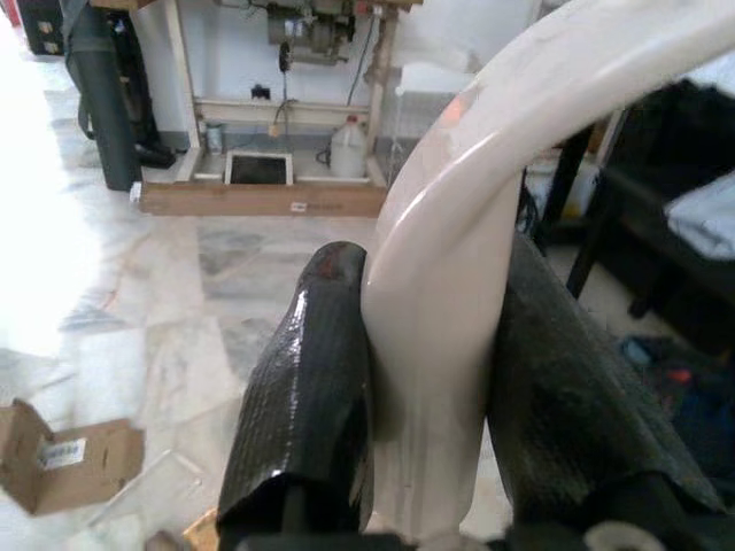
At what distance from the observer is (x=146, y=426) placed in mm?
891

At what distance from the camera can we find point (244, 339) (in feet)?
3.620

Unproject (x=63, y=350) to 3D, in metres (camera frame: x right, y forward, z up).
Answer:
(-0.672, 1.025, -0.188)

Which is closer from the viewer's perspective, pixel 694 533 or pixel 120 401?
pixel 694 533

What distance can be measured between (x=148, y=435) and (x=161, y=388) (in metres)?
0.112

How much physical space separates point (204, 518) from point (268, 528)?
808 mm

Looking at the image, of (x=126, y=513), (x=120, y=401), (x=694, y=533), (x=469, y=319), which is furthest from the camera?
(x=120, y=401)

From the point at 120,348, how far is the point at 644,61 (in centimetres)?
116.4

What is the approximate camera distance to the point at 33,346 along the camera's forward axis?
3.370ft

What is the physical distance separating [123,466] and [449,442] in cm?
92.1

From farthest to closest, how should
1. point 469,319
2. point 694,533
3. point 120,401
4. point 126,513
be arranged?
point 120,401, point 126,513, point 694,533, point 469,319

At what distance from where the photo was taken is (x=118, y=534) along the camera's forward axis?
733 mm

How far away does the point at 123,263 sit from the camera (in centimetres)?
130.7

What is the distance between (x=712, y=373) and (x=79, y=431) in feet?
3.796

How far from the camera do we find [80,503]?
765mm

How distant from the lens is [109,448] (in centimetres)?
83.8

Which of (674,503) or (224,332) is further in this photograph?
(224,332)

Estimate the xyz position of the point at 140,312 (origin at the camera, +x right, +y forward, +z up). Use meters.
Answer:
(-0.560, 1.146, -0.116)

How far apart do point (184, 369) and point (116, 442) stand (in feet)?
0.664

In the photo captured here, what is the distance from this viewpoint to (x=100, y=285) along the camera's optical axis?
1.219 m

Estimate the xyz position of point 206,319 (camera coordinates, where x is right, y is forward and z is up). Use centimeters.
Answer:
(-39.8, 114.8, -13.2)

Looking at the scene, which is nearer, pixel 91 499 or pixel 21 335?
pixel 91 499

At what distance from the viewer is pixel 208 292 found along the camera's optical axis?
1.236 m
